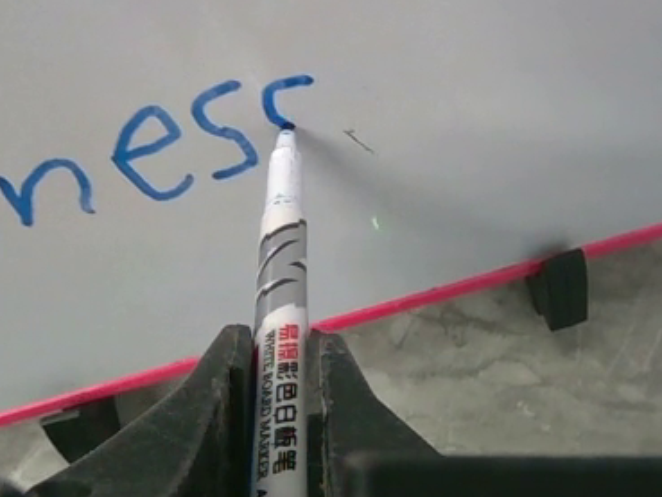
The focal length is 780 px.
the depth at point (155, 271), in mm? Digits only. 212
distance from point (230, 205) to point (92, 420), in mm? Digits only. 93
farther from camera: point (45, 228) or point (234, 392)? point (45, 228)
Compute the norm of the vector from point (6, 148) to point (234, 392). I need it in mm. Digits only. 98
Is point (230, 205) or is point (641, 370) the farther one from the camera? point (641, 370)
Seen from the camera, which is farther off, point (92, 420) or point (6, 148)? point (92, 420)
